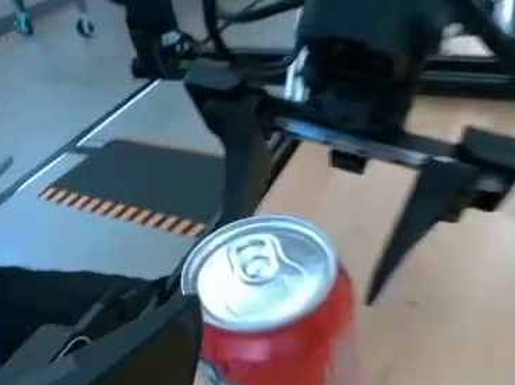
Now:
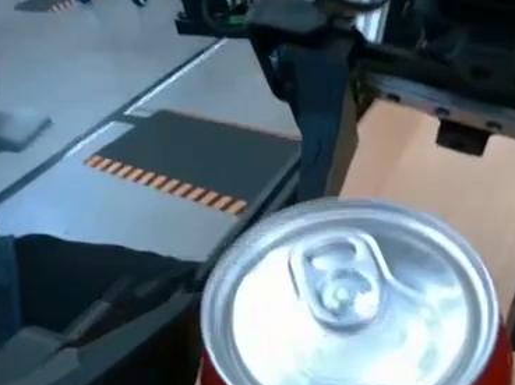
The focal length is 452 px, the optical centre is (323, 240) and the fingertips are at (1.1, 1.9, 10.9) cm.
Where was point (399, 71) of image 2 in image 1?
[296, 115]
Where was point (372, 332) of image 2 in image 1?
[271, 284]
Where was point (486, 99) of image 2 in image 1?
[356, 134]
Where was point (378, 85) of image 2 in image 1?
[283, 125]
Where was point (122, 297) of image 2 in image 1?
[110, 300]
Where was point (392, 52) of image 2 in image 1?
[290, 103]
